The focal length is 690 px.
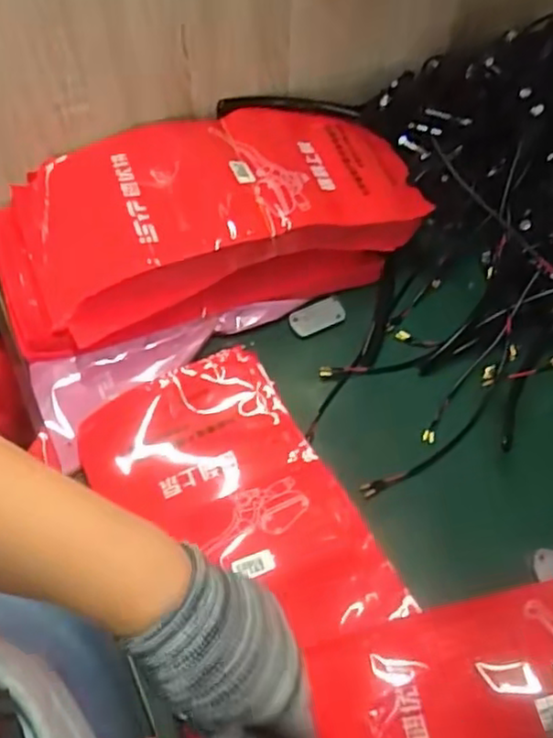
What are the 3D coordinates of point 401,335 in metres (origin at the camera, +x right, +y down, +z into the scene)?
(0.115, -0.029, 0.655)

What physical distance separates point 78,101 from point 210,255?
0.19 m

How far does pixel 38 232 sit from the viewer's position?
2.118 feet

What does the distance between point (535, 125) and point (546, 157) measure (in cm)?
3.3

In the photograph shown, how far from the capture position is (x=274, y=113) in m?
0.68

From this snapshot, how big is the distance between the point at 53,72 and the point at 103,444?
0.32m

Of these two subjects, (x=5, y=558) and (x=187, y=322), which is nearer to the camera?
(x=5, y=558)

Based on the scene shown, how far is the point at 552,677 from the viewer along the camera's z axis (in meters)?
0.41

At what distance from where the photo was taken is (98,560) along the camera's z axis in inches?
12.56

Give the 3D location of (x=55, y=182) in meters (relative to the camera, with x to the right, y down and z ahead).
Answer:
(-0.207, -0.172, 0.644)

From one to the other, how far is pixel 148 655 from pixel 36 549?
0.07m

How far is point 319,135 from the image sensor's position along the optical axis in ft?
2.23

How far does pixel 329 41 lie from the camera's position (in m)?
0.70

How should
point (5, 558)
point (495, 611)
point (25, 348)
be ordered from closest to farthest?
1. point (5, 558)
2. point (495, 611)
3. point (25, 348)

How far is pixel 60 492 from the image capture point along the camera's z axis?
1.053ft

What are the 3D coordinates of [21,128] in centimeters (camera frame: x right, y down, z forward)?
(-22.6, -21.0, 61.2)

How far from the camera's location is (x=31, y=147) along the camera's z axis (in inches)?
24.67

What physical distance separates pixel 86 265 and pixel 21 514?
0.32m

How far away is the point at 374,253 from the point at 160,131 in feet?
0.74

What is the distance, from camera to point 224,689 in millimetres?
316

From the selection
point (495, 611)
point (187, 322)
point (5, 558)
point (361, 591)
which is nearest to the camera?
point (5, 558)

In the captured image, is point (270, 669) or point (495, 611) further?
point (495, 611)

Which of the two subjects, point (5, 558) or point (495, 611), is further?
point (495, 611)
